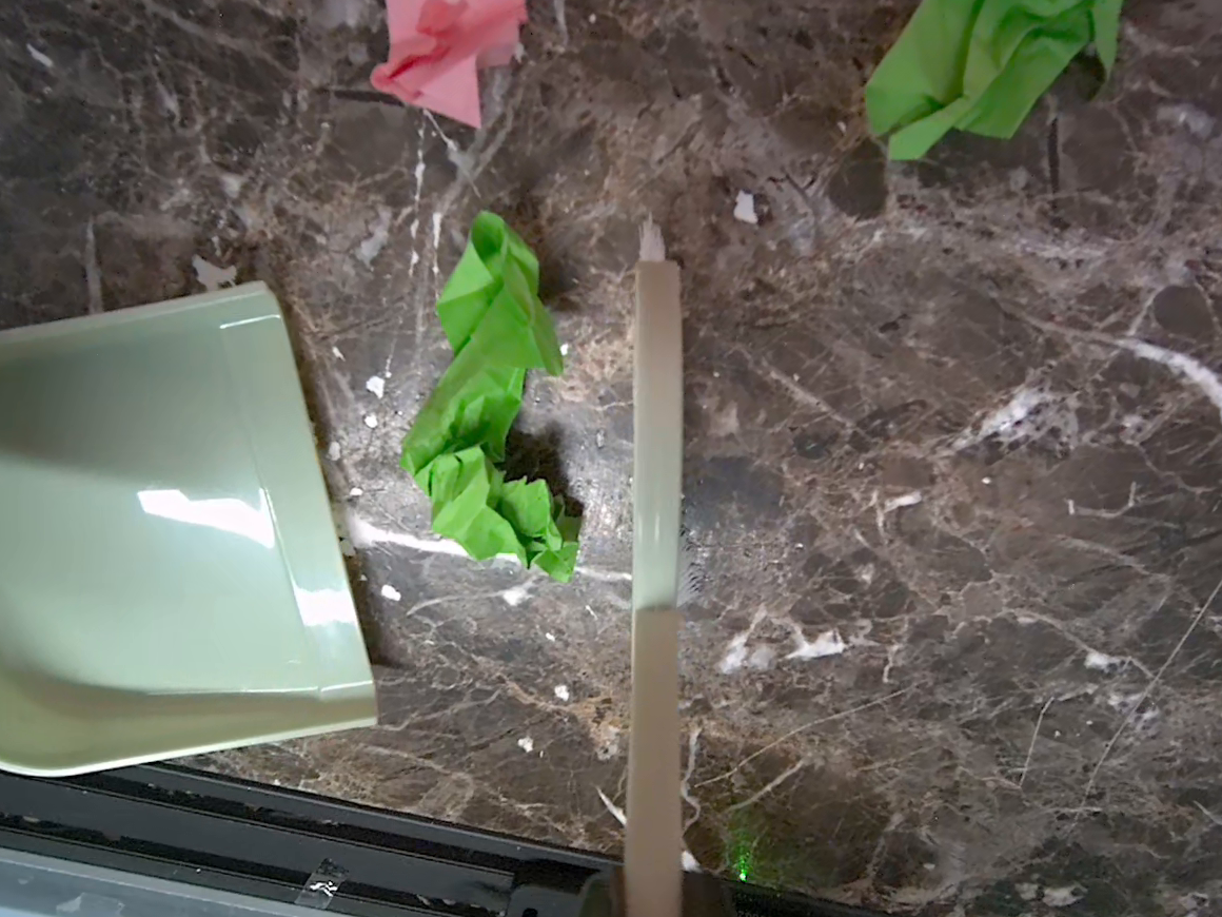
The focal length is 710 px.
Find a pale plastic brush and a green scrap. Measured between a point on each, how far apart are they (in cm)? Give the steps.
Pale plastic brush: pixel (648, 778), depth ~ 9.4 cm
Green scrap: pixel (508, 519), depth ~ 21.0 cm
Gap in the image plane ~ 5.1 cm
Depth gap = 21.0 - 9.4 = 11.6 cm
Distance = sqrt(gap in the image plane**2 + depth gap**2) = sqrt(5.1**2 + 11.6**2) = 12.7 cm
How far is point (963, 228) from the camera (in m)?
0.189
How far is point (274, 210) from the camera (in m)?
0.190
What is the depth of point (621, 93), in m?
0.178
